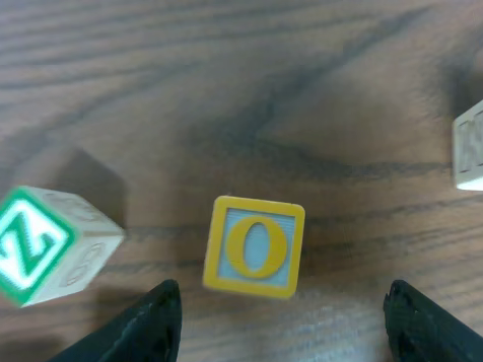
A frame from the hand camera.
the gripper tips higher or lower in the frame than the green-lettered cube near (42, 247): Lower.
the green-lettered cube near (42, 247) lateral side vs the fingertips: Left.
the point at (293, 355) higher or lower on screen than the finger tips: Lower.
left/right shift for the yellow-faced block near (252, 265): Left 0.008 metres.
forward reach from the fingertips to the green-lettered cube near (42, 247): 0.017 metres.
